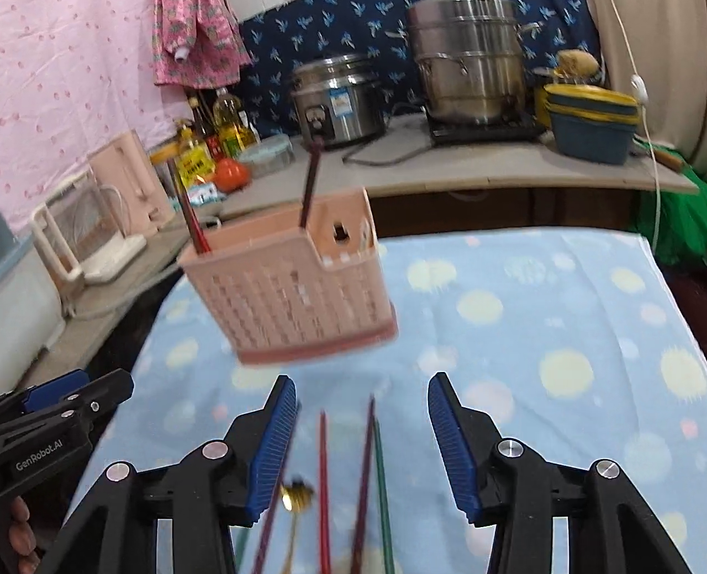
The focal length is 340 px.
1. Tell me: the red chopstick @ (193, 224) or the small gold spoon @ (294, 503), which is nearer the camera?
The small gold spoon.
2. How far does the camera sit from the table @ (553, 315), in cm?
32 centimeters.
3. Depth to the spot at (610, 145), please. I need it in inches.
20 inches.
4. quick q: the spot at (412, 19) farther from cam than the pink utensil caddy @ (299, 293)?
Yes.
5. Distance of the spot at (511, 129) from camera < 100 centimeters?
Yes.
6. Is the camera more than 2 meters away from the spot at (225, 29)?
No.
